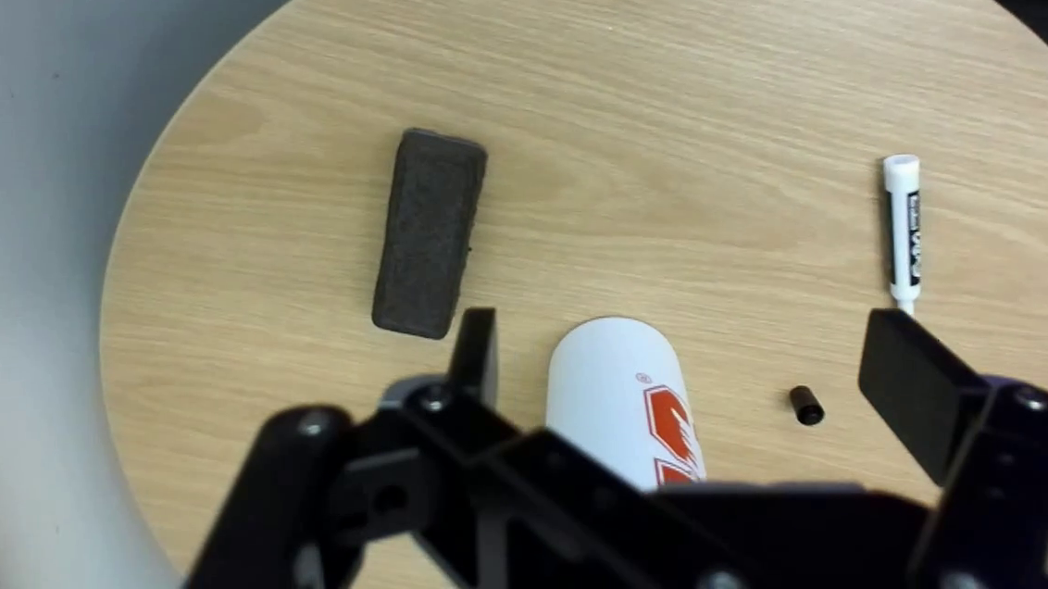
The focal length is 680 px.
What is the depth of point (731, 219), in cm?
42.5
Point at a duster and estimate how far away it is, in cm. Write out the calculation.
Pixel: (429, 232)
Edges: (407, 333), (445, 135)
Size in the image = √((445 − 407)² + (333 − 135)²) = 202 px
Real size ≈ 12.9 cm
Depth = focal length × real size / size in the image = 680 × 12.9 / 202 = 43.4 cm
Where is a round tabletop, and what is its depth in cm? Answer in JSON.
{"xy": [674, 61], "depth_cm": 38.7}
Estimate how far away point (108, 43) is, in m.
0.537
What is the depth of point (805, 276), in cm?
44.0
